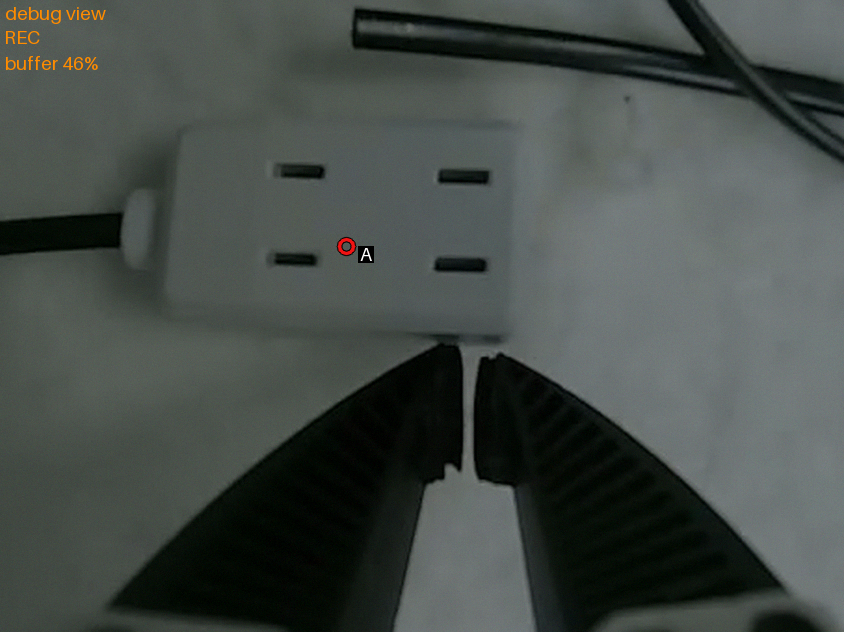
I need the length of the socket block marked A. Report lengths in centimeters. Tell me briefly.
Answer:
5.2 centimeters.
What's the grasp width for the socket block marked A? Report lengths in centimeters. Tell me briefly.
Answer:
Maybe 3.1 centimeters.
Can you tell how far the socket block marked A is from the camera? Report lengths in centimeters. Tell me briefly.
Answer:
I'd say 12.4 centimeters.
